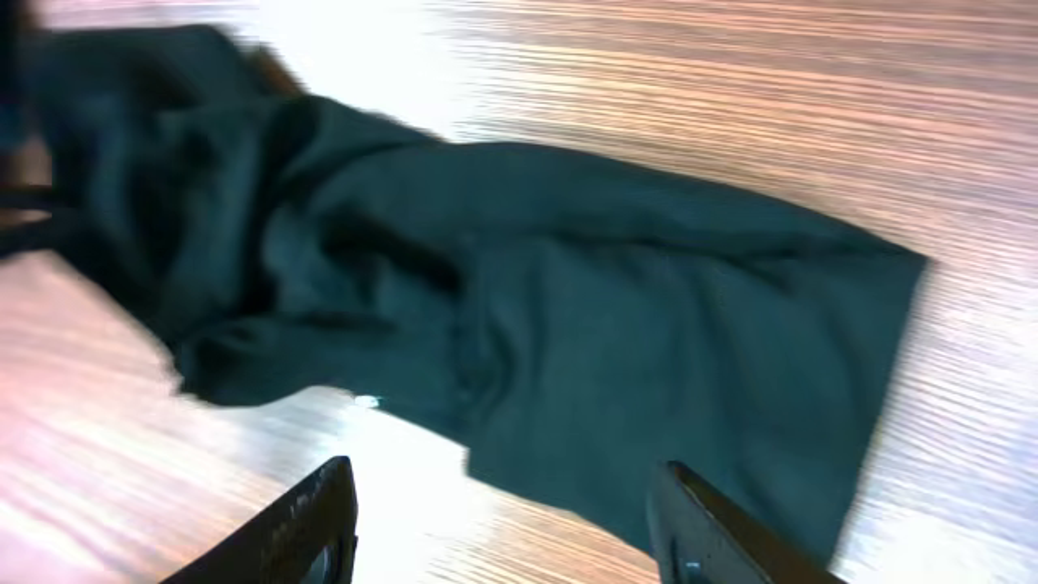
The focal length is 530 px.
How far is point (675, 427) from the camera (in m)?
0.24
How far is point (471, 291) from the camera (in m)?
0.26
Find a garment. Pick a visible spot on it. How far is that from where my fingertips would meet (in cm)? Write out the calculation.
Where the fingertips would meet: pixel (512, 483), depth ≈ 9.5 cm
Garment: pixel (604, 313), depth ≈ 23.9 cm
Ahead = object depth - fingertip depth = 23.9 - 9.5 = 14.4 cm
Right of the fingertips ≈ 4.1 cm
Down from the fingertips ≈ -2.4 cm
Total distance = √(ahead² + right² + down²) = √(14.4² + 4.1² + (-2.4)²) = 15.2 cm
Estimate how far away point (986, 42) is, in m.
0.20
